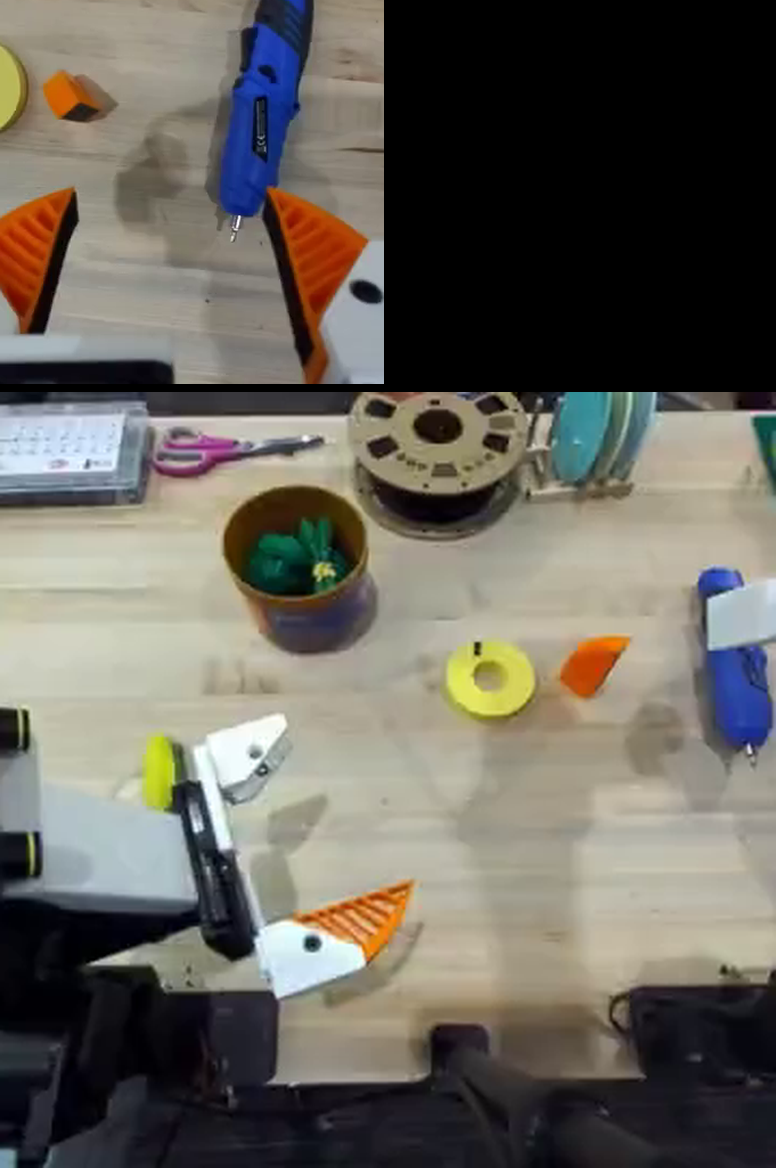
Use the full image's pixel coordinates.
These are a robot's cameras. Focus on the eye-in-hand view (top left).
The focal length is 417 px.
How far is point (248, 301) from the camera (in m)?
0.385
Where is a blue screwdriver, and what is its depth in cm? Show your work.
Pixel: (267, 99)
Endpoints: (230, 100), (296, 111)
Size in pixels = √((296 − 230)² + (111 − 100)²) = 67 px
Real size ≈ 5.4 cm
Distance from the camera = focal length × real size / size in pixels = 417 × 5.4 / 67 = 33.6 cm
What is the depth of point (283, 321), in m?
0.386
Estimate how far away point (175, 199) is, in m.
0.378
